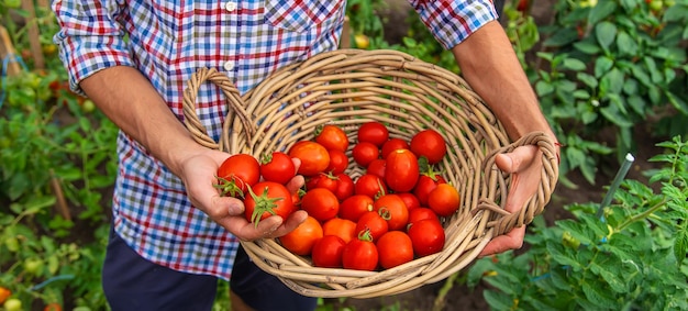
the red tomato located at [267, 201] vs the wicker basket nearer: red tomato
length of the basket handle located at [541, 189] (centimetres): 13.7
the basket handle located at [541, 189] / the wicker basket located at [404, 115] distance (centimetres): 33.6
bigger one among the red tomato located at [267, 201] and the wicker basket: wicker basket
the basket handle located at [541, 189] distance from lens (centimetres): 112.1
